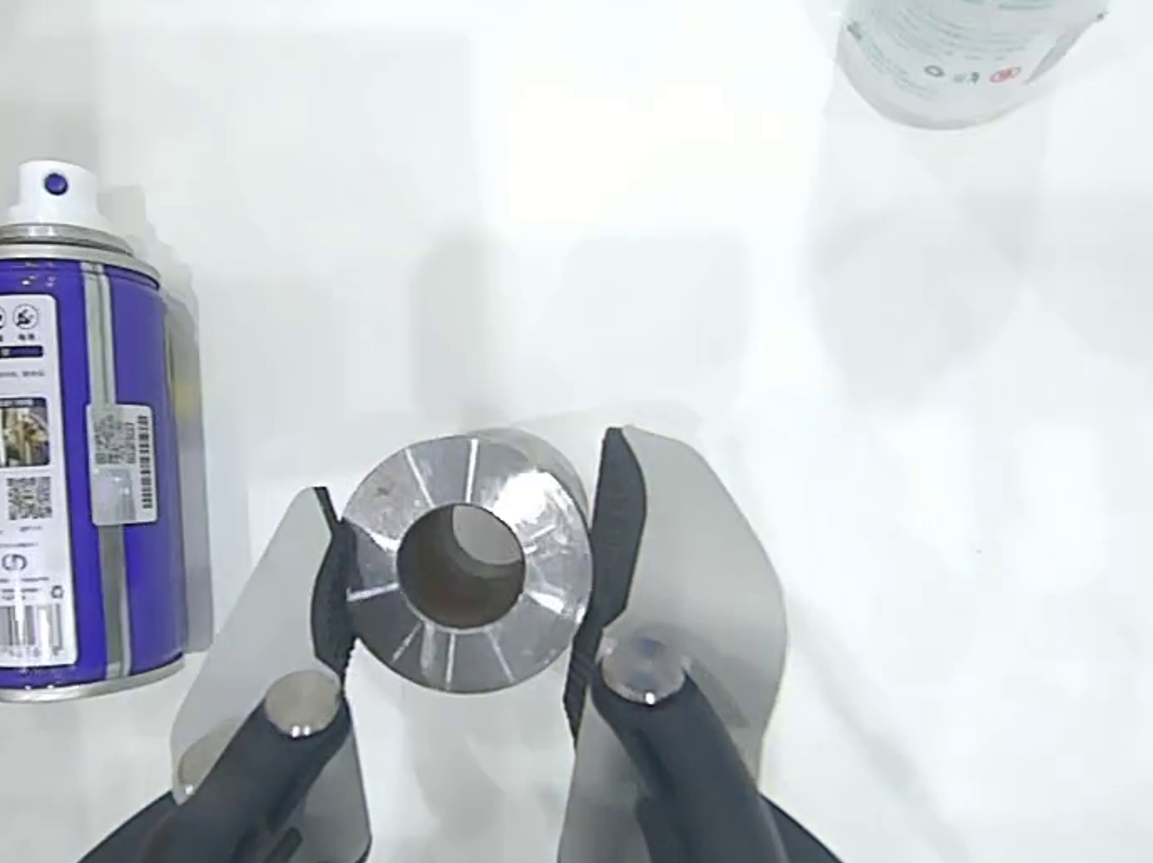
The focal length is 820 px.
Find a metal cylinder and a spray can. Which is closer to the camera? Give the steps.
Metal cylinder: at (538, 525), depth ≈ 11.4 cm
Spray can: at (76, 445), depth ≈ 16.9 cm
Compare the depths: 11.4 < 16.9
Answer: metal cylinder
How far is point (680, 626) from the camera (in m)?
0.09
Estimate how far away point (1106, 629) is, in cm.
14.9
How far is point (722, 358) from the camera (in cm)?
16.6
